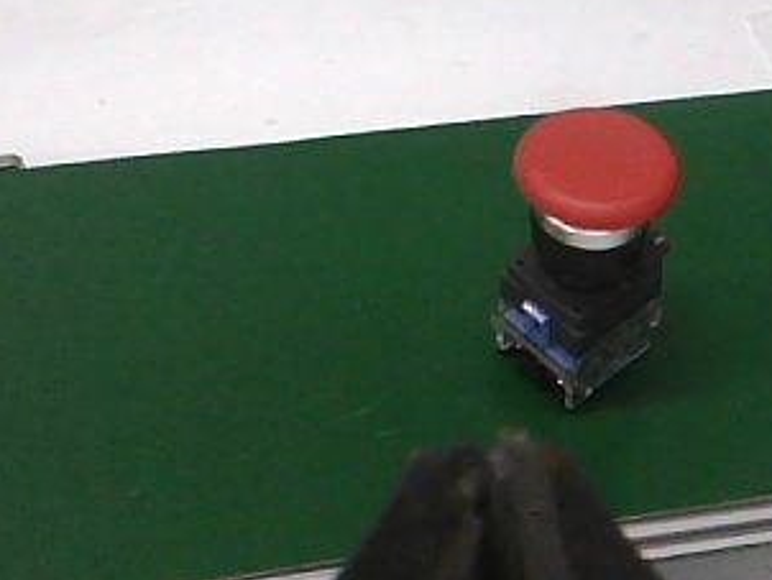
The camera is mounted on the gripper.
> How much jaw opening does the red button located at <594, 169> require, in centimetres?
My estimate is 3.8cm.
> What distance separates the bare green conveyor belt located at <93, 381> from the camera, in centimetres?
33.4cm from the camera.
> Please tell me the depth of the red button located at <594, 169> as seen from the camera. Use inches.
Its depth is about 11.4in.
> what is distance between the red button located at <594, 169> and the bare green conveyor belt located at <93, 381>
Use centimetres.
I get 14.7cm.
